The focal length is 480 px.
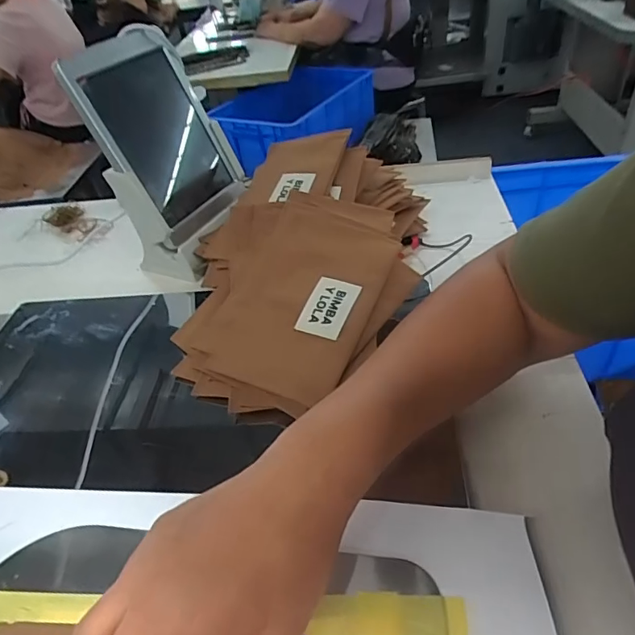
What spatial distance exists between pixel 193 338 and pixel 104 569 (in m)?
0.190

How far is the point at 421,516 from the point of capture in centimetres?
30.9

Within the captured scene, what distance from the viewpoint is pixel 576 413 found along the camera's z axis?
37.2 cm

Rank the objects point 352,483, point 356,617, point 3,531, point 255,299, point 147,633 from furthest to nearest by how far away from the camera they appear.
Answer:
point 255,299
point 3,531
point 356,617
point 352,483
point 147,633

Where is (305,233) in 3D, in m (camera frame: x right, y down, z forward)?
(-0.011, -0.081, 0.463)

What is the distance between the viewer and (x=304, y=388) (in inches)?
14.98

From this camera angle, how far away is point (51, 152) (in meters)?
1.903

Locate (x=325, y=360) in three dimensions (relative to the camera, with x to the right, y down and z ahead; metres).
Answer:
(0.006, 0.035, 0.395)

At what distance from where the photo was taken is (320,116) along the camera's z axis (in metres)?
1.388

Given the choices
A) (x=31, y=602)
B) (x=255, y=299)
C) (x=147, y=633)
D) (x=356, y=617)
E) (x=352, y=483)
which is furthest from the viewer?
(x=255, y=299)

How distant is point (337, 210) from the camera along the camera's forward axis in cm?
47.5

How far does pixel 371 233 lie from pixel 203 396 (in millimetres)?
212

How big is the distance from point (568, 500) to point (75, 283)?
0.584 m

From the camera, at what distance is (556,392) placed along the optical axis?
1.269ft

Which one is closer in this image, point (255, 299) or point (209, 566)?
point (209, 566)

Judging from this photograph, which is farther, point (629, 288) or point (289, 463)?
point (629, 288)

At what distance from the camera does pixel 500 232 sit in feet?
1.867

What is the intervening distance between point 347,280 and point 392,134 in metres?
1.273

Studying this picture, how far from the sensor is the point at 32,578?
31.1cm

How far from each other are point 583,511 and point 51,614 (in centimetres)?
34.1

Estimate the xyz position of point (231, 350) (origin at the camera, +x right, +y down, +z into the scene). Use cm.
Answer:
(-7.3, 2.8, 40.9)

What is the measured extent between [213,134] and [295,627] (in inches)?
21.23

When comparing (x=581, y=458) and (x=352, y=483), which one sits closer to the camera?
(x=352, y=483)
